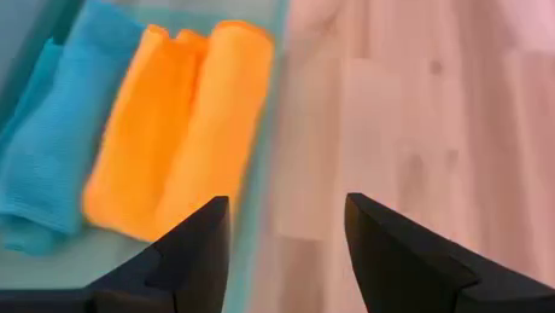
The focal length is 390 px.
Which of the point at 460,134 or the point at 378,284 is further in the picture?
the point at 460,134

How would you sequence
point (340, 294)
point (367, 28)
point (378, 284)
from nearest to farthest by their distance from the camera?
point (378, 284) < point (340, 294) < point (367, 28)

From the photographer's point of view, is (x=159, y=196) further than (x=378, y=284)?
Yes

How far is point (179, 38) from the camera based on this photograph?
27.9 cm

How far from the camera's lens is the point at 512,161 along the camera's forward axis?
0.279m

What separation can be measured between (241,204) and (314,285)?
0.067 meters

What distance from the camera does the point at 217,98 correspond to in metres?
0.248

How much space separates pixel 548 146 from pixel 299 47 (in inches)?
7.49

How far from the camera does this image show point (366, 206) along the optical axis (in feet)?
0.319

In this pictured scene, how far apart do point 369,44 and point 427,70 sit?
1.90 inches

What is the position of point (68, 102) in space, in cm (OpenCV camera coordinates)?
(-13.4, -3.5, 23.9)

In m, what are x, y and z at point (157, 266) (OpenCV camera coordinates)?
(-0.020, 0.018, 0.065)

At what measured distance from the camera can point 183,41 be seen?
0.276m

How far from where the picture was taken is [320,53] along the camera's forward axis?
0.306 m

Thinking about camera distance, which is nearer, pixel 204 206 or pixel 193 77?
pixel 204 206

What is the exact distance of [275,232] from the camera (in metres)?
0.250

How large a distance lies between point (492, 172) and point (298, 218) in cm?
13.7

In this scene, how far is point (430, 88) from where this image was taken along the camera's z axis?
299 millimetres

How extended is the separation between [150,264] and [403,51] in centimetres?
29.1

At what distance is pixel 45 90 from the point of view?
255 millimetres

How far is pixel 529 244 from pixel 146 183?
0.243 m

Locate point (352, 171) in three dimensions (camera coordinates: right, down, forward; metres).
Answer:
(0.050, 0.010, 0.269)

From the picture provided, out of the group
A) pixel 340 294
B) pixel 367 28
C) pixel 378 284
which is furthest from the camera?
pixel 367 28
